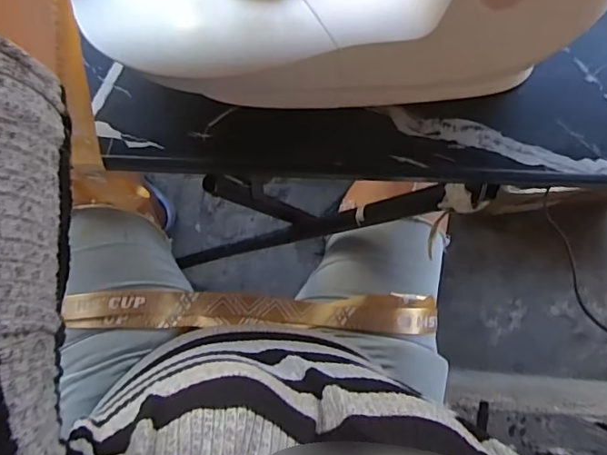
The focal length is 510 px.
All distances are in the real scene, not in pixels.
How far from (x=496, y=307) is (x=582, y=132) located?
2.444ft

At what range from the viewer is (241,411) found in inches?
9.69

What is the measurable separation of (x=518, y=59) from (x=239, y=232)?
2.675ft

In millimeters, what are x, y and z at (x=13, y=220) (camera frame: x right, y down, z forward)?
(-73, -2, 127)

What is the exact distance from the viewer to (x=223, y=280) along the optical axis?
107.3 cm

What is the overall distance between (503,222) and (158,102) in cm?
86.2

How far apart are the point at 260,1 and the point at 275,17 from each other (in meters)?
0.016

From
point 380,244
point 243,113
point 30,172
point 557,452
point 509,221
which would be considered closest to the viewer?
point 30,172

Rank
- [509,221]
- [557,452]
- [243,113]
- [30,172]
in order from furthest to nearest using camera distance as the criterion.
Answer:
[509,221] → [557,452] → [243,113] → [30,172]

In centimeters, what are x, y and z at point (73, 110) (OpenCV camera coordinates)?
(-16.6, -8.5, 36.5)

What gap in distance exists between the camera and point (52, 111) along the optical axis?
0.453 ft

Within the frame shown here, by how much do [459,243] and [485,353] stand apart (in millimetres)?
236

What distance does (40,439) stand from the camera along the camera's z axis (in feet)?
0.460

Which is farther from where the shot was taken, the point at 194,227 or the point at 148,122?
the point at 194,227

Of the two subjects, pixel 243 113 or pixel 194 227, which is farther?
pixel 194 227

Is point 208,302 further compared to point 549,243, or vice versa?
point 549,243

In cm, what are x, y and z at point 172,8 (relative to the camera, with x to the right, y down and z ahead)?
(-8.4, -14.0, 32.2)

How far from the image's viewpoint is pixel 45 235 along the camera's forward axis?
0.464ft

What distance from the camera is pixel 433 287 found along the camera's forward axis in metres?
0.646

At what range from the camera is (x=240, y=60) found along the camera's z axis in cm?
32.4

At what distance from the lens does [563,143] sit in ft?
1.296

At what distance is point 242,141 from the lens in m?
0.406

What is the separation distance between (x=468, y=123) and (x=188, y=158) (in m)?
0.223
